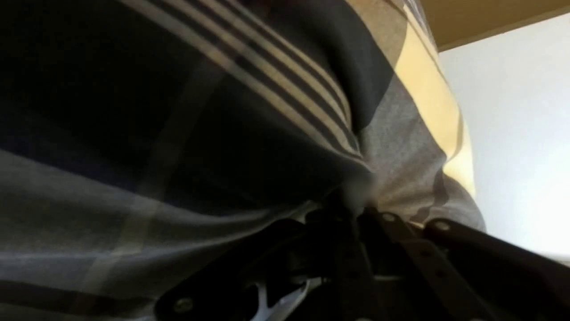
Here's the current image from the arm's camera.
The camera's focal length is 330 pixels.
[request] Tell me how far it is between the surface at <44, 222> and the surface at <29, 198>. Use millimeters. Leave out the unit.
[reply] 8
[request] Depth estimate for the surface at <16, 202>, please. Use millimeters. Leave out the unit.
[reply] 90
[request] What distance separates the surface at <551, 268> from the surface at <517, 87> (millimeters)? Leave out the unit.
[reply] 1080
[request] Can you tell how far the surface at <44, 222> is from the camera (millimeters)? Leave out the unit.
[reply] 93
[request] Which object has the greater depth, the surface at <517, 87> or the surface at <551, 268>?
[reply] surface at <517, 87>
